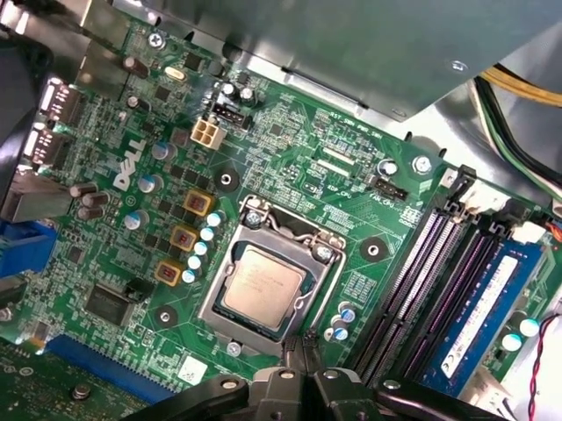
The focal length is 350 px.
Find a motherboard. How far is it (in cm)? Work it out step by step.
Position in the image: (242, 217)
Endpoints: (30, 163), (508, 366)
Apparent size = √((508 - 30)² + (366 - 163)²) = 519 px
Actual size ≈ 24.7 cm
Depth = focal length × actual size / apparent size = 350 × 24.7 / 519 = 16.7 cm
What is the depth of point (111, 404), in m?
0.155
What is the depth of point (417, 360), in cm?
15.6
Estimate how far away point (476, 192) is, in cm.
13.8
